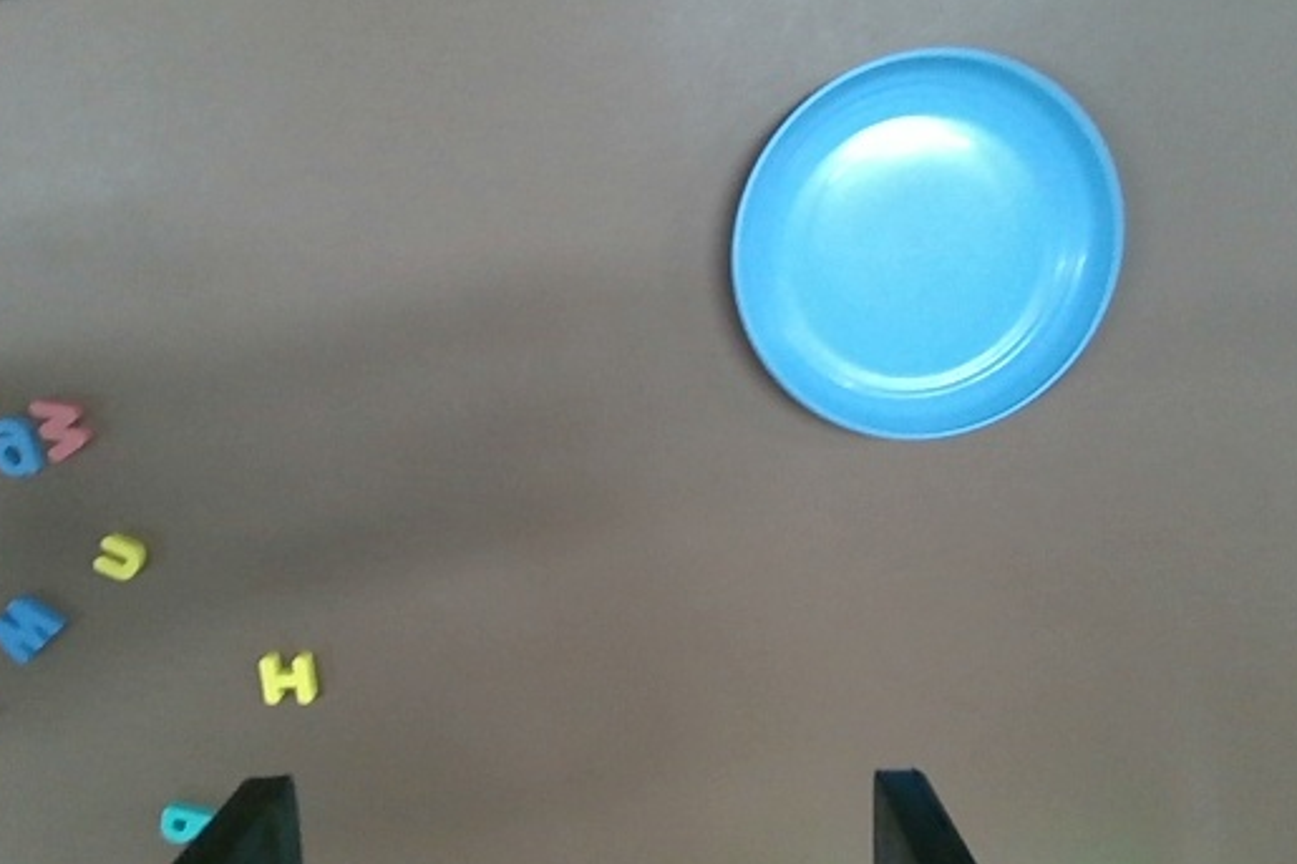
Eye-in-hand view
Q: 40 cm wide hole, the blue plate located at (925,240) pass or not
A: yes
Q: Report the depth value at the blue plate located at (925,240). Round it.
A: approximately 0.51 m
